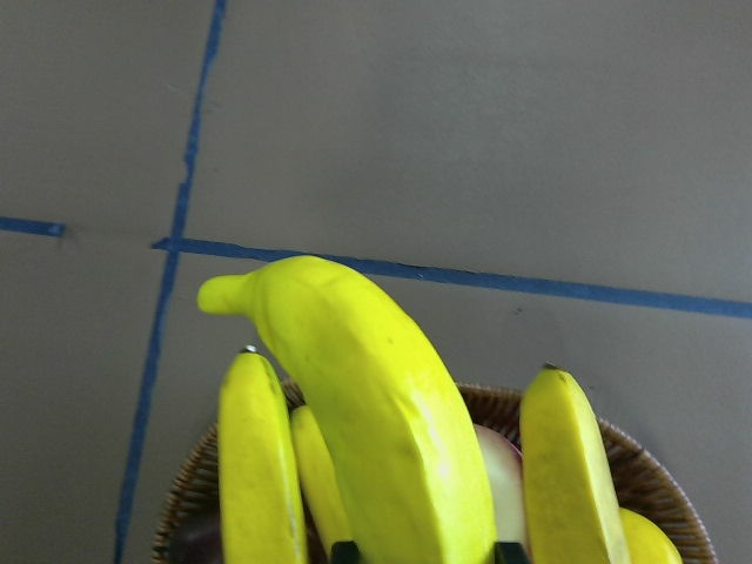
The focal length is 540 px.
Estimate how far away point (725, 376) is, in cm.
33.7
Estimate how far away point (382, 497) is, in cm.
13.0
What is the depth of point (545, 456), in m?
0.26
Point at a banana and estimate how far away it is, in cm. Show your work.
Pixel: (380, 390)
Opposite edges: (324, 437), (442, 362)
Apparent span = sqrt((442 - 324)**2 + (437 - 362)**2) = 140 px
Real span ~ 3.6 cm
Depth = focal length * real span / apparent span = 540 * 3.6 / 140 = 13.9 cm
